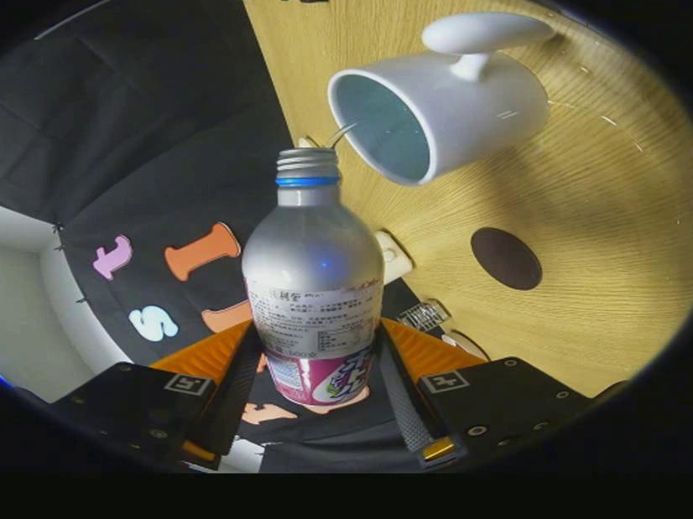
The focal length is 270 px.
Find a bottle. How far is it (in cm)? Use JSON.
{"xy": [311, 256], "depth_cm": 9.8}
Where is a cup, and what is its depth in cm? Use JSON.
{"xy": [449, 102], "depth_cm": 7.0}
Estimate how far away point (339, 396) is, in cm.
11.8
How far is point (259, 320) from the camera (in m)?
0.12
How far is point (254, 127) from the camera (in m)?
0.68
